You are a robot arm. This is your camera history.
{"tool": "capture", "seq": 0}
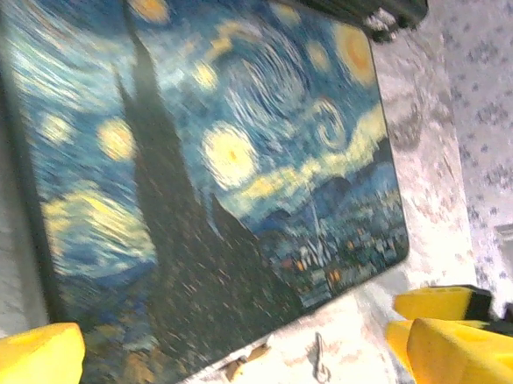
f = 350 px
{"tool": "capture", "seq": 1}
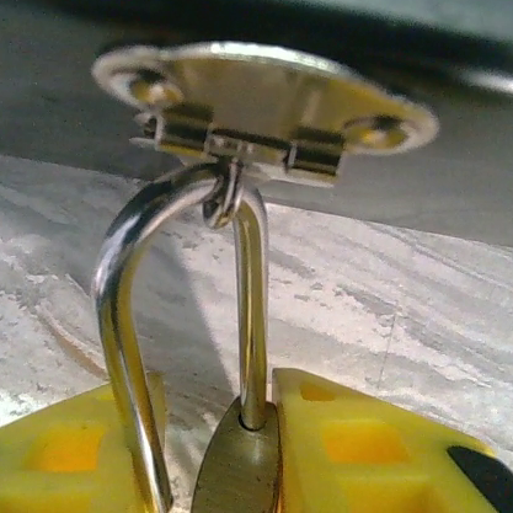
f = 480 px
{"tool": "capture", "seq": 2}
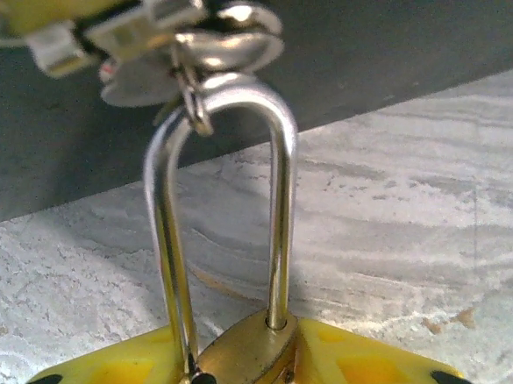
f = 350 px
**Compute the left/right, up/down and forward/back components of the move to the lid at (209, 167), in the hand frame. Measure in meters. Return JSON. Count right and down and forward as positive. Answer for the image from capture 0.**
{"right_m": -0.015, "down_m": -0.022, "forward_m": 0.079}

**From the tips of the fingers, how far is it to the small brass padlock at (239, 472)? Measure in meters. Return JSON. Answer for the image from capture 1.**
{"result_m": 0.015}

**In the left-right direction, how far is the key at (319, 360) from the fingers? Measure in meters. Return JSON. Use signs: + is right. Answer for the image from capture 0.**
{"right_m": 0.070}

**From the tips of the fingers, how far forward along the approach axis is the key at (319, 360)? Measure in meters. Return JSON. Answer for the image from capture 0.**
{"result_m": 0.153}

